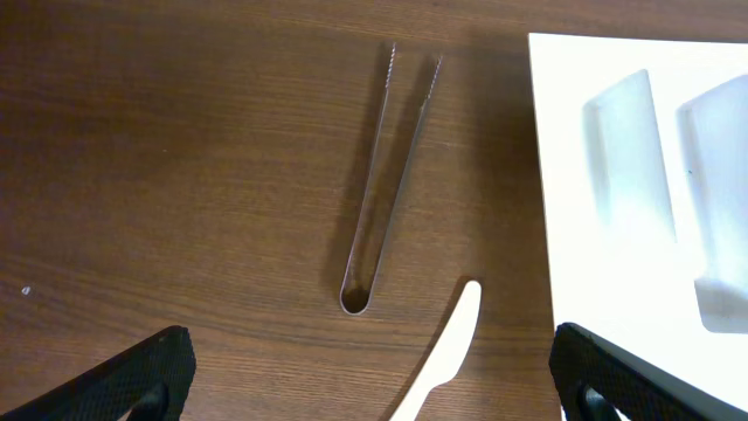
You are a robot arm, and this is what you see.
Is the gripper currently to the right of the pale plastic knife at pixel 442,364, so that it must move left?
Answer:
Nope.
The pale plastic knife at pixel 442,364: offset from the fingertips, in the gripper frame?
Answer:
4.9 cm right, 14.6 cm down and 12.5 cm forward.
